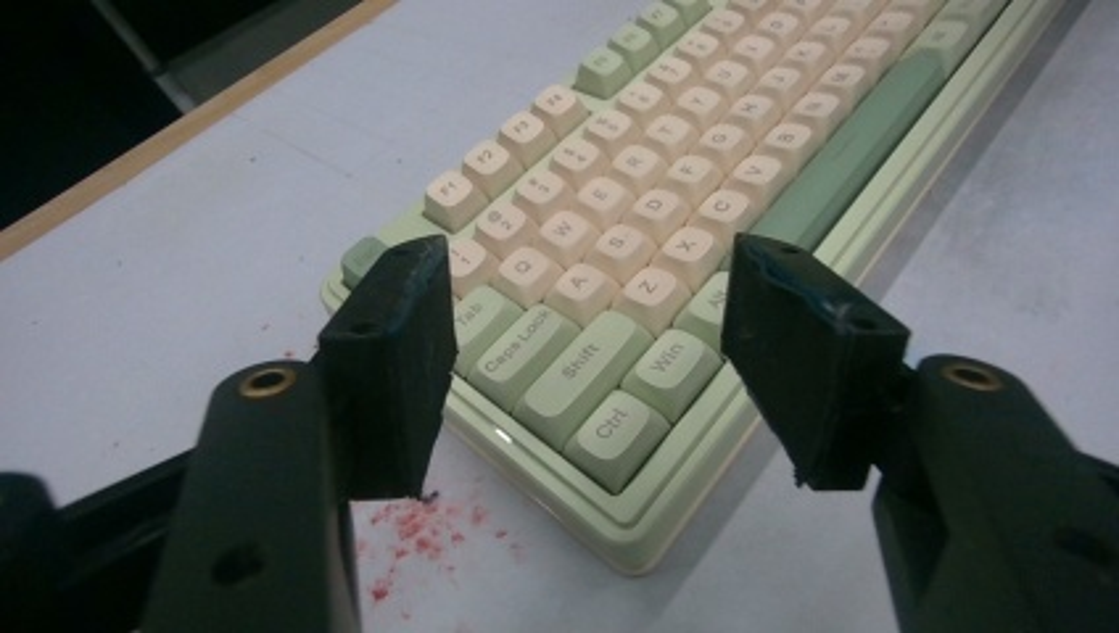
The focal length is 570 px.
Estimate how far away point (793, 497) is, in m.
0.148
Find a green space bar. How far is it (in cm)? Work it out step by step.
Pixel: (814, 201)
Endpoints: (835, 135), (875, 170)
Apparent size = √((875 − 835)² + (170 − 135)²) = 53 px
Physical size ≈ 1.7 cm
Depth = focal length × physical size ÷ apparent size = 570 × 1.7 ÷ 53 = 18.3 cm
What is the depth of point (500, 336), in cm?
17.0
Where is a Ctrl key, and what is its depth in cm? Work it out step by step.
Pixel: (616, 441)
Endpoints: (589, 473), (643, 404)
Apparent size = √((643 − 589)² + (473 − 404)²) = 88 px
Physical size ≈ 2.1 cm
Depth = focal length × physical size ÷ apparent size = 570 × 2.1 ÷ 88 = 13.6 cm
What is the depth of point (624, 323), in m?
0.158
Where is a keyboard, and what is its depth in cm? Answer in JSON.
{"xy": [766, 117], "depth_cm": 19.9}
